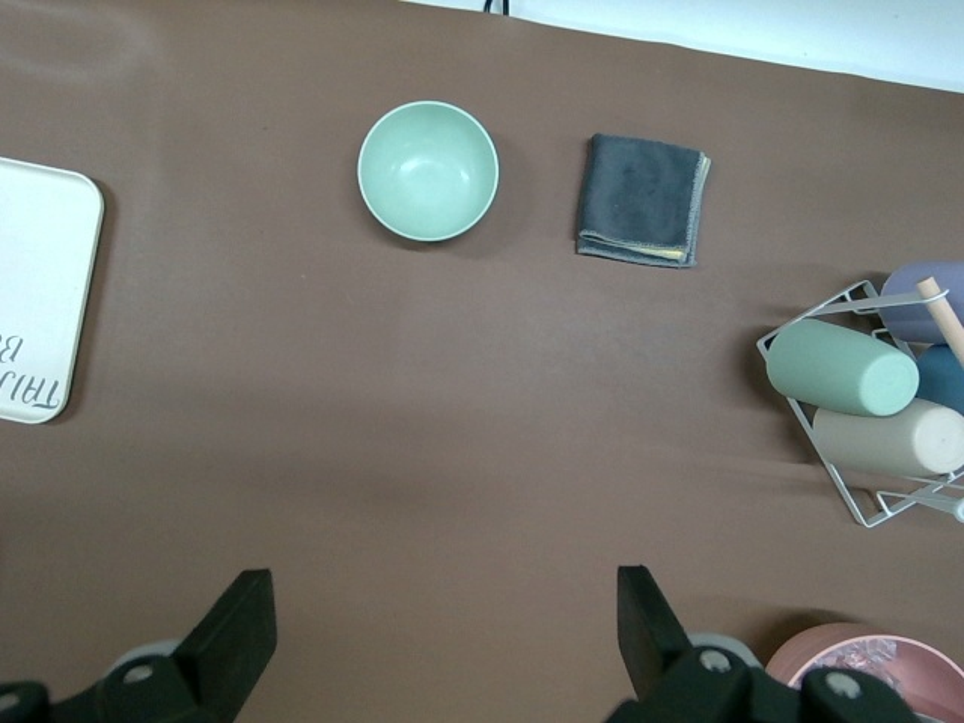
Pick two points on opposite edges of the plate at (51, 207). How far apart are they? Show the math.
Actual size ≈ 26.0 cm
Edges: (51, 169), (51, 417)
Size in the image = 417 - 169 = 248 px
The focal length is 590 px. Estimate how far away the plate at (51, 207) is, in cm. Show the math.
Depth = focal length × actual size / size in the image = 590 × 26.0 / 248 = 61.9 cm
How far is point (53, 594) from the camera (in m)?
0.611
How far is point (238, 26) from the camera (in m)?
0.608
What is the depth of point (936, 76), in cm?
60.9
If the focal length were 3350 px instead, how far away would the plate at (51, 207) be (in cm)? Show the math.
Depth = focal length × actual size / size in the image = 3350 × 26.0 / 248 = 351.2 cm
